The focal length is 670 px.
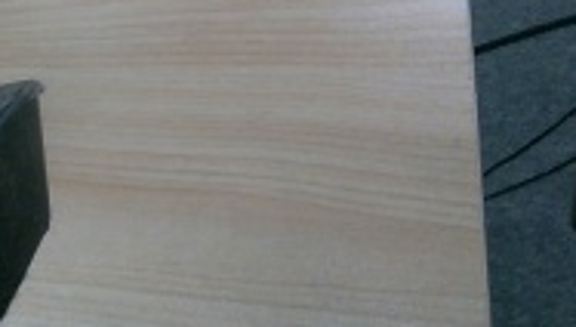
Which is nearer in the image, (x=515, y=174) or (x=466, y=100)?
(x=466, y=100)

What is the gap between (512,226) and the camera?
3.082 ft

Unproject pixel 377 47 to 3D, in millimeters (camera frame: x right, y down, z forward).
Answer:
(24, -31, 178)

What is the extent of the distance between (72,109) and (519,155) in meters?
0.917

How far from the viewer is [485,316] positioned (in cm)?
13.2

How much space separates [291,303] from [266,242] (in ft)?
0.049

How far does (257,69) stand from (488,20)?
109.2cm

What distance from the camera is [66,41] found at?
0.639ft

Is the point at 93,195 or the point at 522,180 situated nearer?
the point at 93,195

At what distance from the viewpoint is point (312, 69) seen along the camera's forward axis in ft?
0.578

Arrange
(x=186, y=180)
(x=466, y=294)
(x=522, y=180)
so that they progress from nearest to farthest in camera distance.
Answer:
(x=466, y=294), (x=186, y=180), (x=522, y=180)

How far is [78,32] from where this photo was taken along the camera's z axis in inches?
7.74

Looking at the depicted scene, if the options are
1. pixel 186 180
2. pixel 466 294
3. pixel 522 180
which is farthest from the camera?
pixel 522 180

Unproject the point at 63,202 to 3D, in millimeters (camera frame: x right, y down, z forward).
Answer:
(-54, 9, 160)

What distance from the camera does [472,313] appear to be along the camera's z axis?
0.133 m

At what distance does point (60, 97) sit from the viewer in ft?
0.595

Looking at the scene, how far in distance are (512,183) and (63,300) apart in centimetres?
91.0

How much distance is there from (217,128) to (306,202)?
32mm

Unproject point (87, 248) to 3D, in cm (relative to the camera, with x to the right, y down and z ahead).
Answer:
(-4.5, 1.9, 15.2)

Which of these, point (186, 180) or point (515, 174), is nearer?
point (186, 180)

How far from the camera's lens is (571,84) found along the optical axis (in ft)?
3.502

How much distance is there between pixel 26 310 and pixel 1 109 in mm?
73

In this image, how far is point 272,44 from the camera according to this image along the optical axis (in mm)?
184
